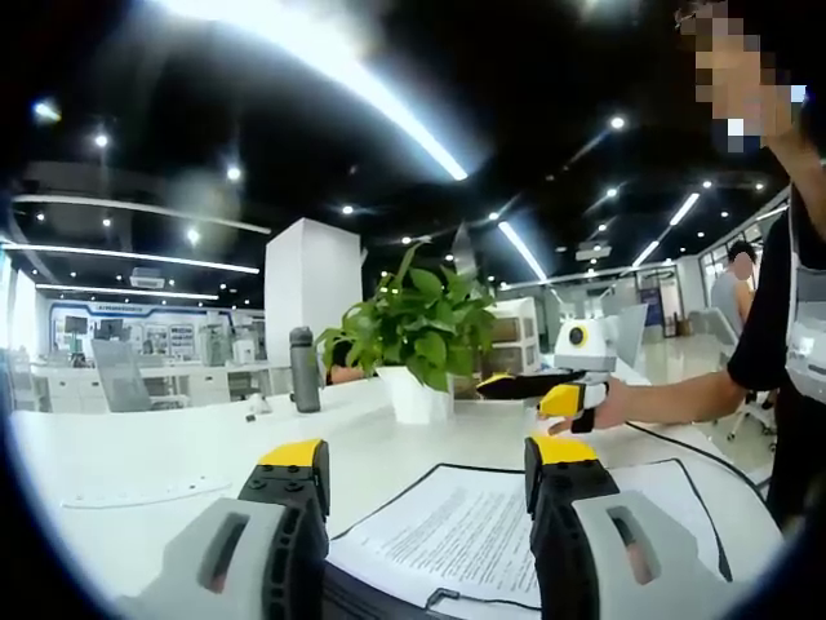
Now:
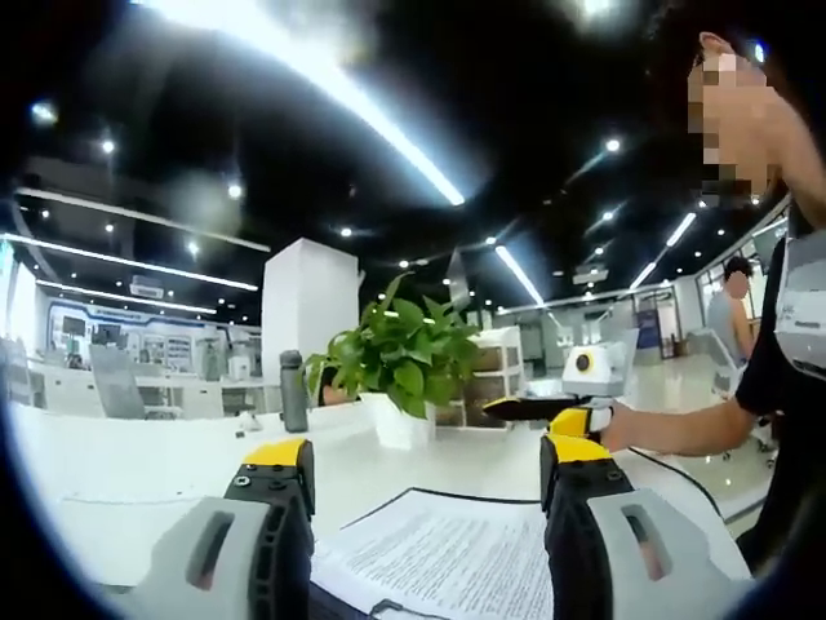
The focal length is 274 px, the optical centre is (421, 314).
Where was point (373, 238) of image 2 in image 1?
[376, 215]
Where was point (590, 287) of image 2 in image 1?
[593, 264]
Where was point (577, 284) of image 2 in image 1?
[580, 261]
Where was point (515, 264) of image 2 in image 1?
[518, 240]
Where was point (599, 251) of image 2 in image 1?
[602, 227]
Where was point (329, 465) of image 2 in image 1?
[345, 446]
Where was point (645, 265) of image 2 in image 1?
[648, 243]
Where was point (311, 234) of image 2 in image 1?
[312, 214]
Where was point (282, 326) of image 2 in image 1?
[285, 307]
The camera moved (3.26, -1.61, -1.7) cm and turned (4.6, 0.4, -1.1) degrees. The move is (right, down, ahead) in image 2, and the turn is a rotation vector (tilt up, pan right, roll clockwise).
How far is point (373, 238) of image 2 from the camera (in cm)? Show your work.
In image 1: (376, 215)
Lens distortion: small
With the camera's turn undone = (376, 215) rotated by (-4.6, -0.4, 1.1) degrees = (377, 238)
Shift in x = 377 − 373 = 4 px, too small to triangulate
Depth ≈ 379.9 cm
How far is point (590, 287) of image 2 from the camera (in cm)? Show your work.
In image 1: (593, 264)
Lens distortion: too large to triangulate
Depth ≈ 506.4 cm
